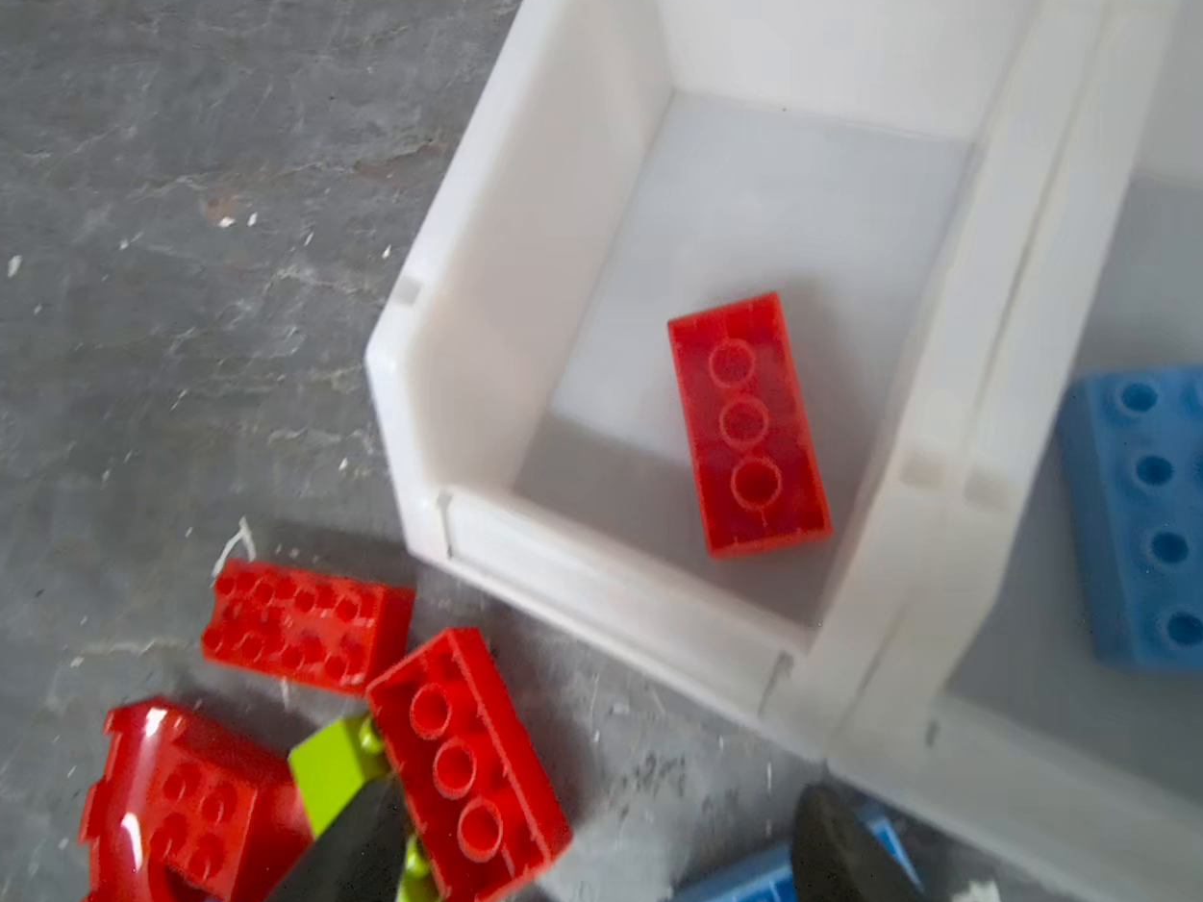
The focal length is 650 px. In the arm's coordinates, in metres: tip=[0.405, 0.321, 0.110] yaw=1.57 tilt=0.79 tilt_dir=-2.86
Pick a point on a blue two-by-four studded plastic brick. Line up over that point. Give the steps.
Blue two-by-four studded plastic brick: at (1192, 596)
Where the gripper would land: (686, 728)
Error right in the picture ≈ 0.114 m
Error up in the picture ≈ 0.029 m
Picture right, in the arm's axes = (cos(yaw), sin(yaw)) = (cos(1.57), sin(1.57)) = (0.001, 1.000)
Picture up, in the arm's axes = (-sin(yaw), cos(yaw)) = (-1.000, 0.001)
Move = error right × picture right + error up × picture up = 0.114 × (0.001, 1.000) + 0.029 × (-1.000, 0.001) = (-0.029, 0.114) m
Target = tip + move = (0.405, 0.321) + (-0.029, 0.114) = (0.376, 0.435) m
Length of the move = √((-0.029)² + 0.114²) = 0.118 m
Lined up before the move (within 0.02 m)? 0.118 ≥ 0.02, so no
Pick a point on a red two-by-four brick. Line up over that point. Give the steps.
Red two-by-four brick: at (731, 352)
Where the gripper would land: (686, 728)
Error right in the picture ≈ 0.021 m
Error up in the picture ≈ 0.093 m
Picture right, in the arm's axes = (cos(yaw), sin(yaw)) = (cos(1.57), sin(1.57)) = (0.001, 1.000)
Picture up, in the arm's axes = (-sin(yaw), cos(yaw)) = (-1.000, 0.001)
Move = error right × picture right + error up × picture up = 0.021 × (0.001, 1.000) + 0.093 × (-1.000, 0.001) = (-0.093, 0.021) m
Target = tip + move = (0.405, 0.321) + (-0.093, 0.021) = (0.312, 0.342) m
Length of the move = √((-0.093)² + 0.021²) = 0.095 m
Lined up before the move (within 0.02 m)? 0.095 ≥ 0.02, so no
